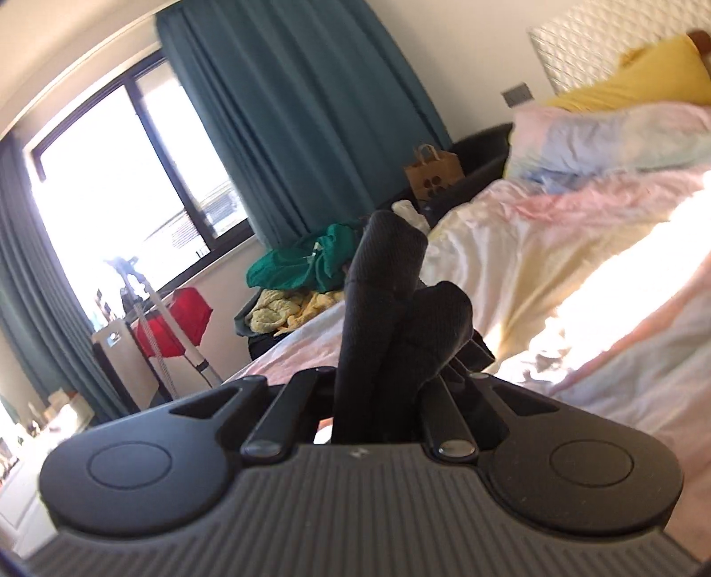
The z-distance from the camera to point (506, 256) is 0.55 m.
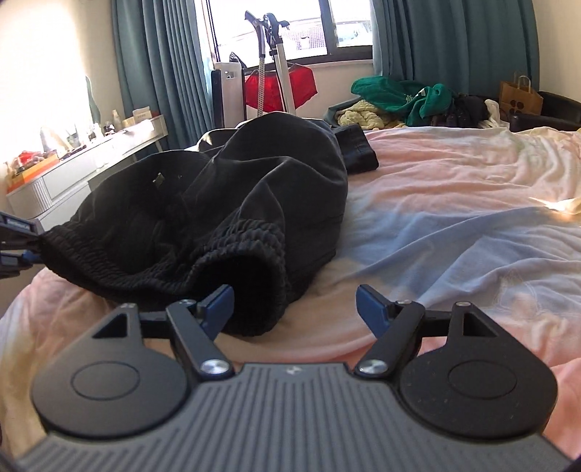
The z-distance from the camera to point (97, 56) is 1.30 m.
